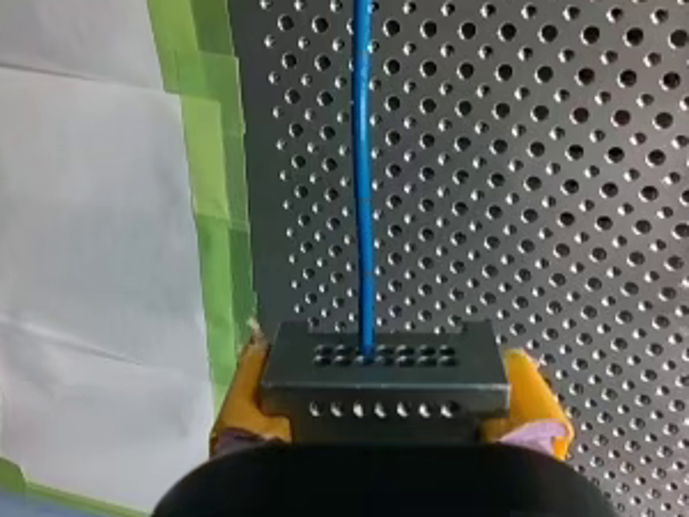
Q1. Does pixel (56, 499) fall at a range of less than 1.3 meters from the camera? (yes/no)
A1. Yes

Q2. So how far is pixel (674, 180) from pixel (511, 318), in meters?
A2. 0.13 meters

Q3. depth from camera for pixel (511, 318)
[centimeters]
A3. About 43 centimeters.

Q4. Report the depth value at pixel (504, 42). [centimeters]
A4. About 35 centimeters from the camera.

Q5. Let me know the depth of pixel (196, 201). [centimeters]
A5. 47 centimeters, roughly.

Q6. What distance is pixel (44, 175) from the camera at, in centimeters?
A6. Its depth is about 51 centimeters.

